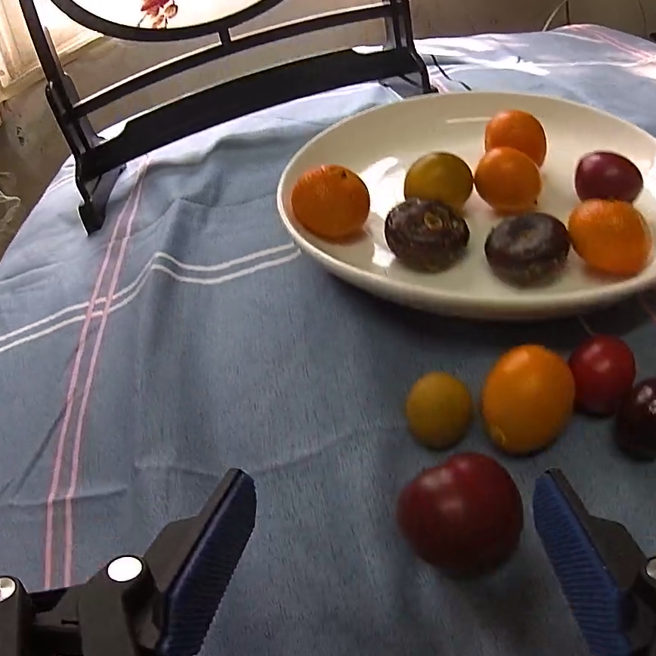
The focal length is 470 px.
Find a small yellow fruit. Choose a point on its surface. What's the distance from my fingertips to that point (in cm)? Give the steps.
Where the fingertips would meet: pixel (392, 479), depth ≈ 13.1 cm
Small yellow fruit: pixel (439, 409), depth ≈ 16.6 cm
Forward = object depth - fingertip depth = 16.6 - 13.1 = 3.5 cm
Right of the fingertips ≈ 1.7 cm
Down from the fingertips ≈ -1.7 cm
Distance = sqrt(forward^2 + right^2 + down^2) = sqrt(3.5^2 + 1.7^2 + (-1.7)^2) = 4.2 cm
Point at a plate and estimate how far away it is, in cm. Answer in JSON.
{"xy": [376, 143], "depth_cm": 31.5}
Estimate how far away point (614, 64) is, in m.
0.472
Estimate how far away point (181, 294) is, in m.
0.247
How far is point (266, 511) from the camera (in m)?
0.163
